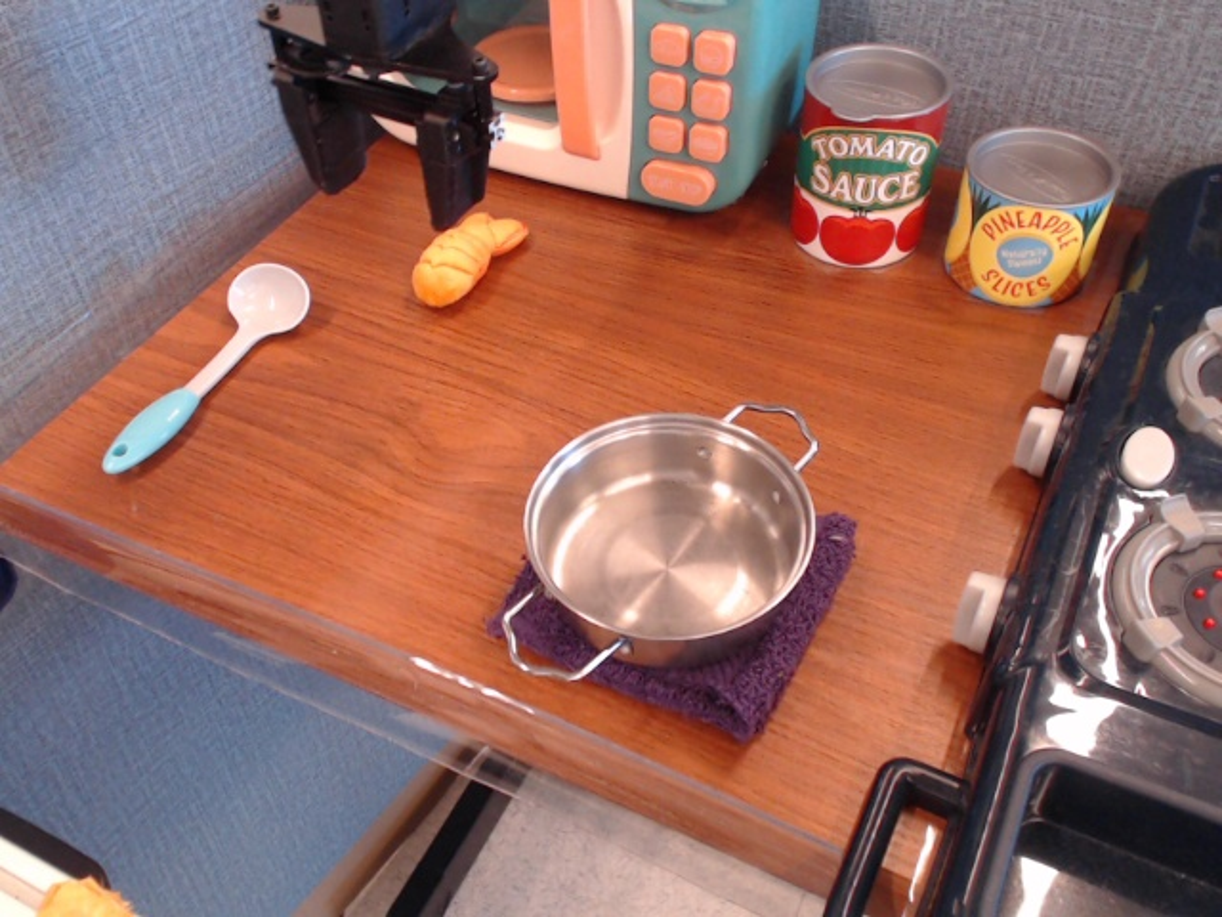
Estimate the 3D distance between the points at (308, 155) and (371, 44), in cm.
6.8
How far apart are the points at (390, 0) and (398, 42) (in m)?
0.015
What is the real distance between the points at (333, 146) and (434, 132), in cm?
6.7
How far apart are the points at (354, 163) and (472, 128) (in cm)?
8.1
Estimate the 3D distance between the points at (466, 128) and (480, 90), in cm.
1.7
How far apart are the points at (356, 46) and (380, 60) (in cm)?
1.1
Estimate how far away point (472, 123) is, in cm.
41.3
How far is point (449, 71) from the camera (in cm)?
40.1
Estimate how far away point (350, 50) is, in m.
0.410
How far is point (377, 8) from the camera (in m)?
0.392
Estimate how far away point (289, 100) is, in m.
0.438
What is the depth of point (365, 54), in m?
0.407
